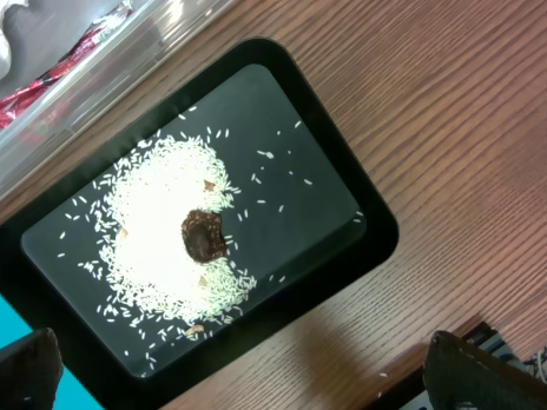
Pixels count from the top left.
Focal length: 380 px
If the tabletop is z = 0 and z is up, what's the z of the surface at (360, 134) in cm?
0.0
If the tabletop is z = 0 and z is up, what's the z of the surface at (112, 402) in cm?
3.4
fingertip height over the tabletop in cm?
22.3
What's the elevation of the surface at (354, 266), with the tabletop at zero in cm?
1.5
